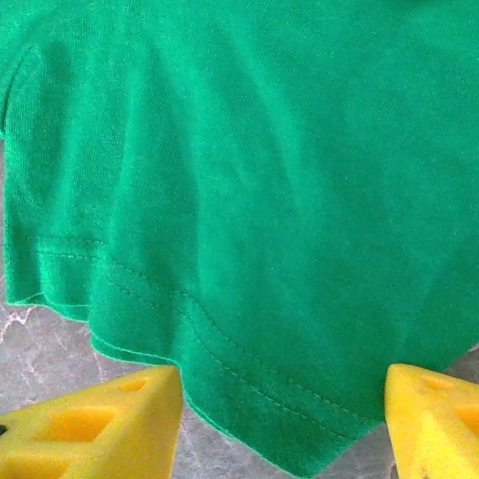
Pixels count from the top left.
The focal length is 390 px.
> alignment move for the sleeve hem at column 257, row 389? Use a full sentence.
The in-plane displacement between the gripper axis and the sleeve hem at column 257, row 389 amounts to 7 millimetres to the left and 11 millimetres down.
